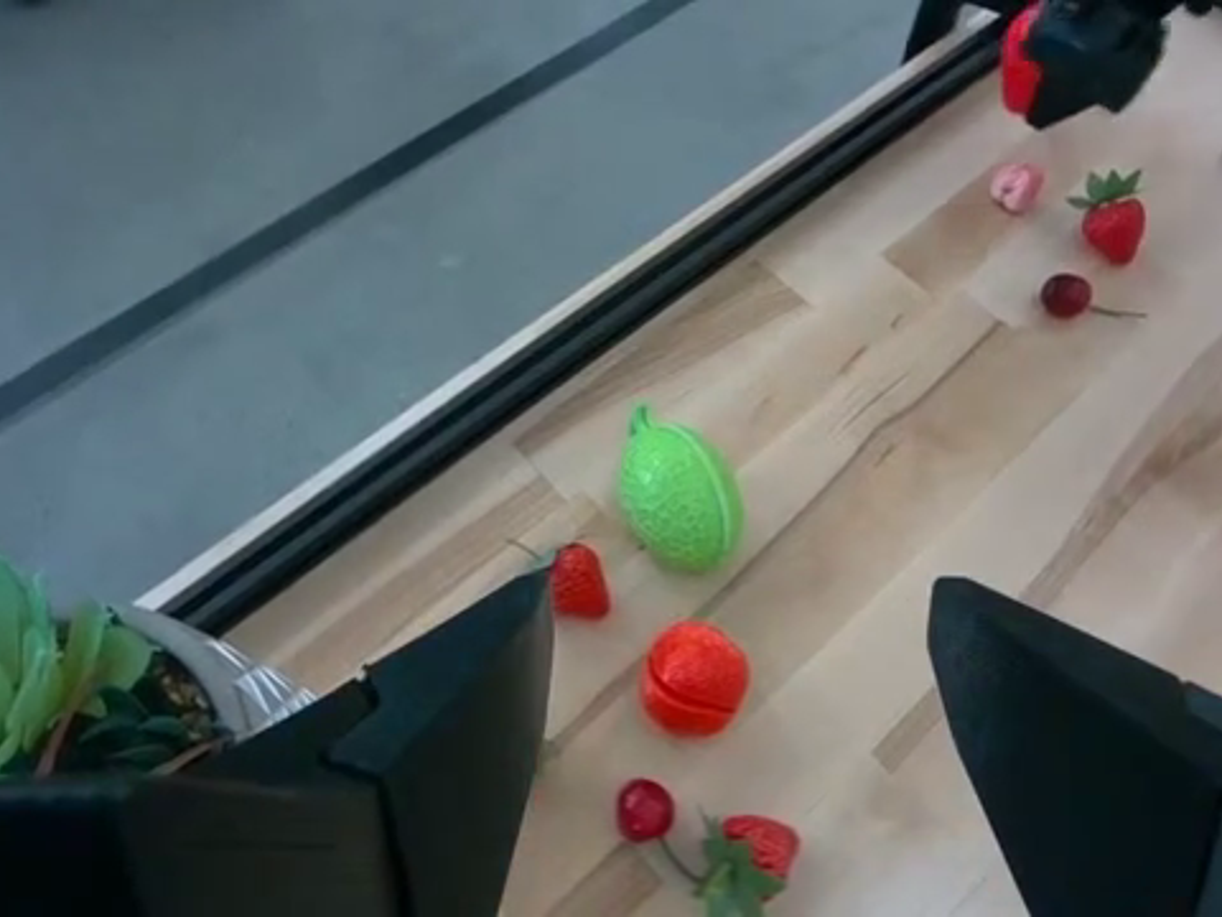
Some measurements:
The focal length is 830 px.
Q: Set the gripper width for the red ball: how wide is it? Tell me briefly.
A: About 43 millimetres.
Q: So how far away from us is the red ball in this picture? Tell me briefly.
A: Around 317 millimetres.
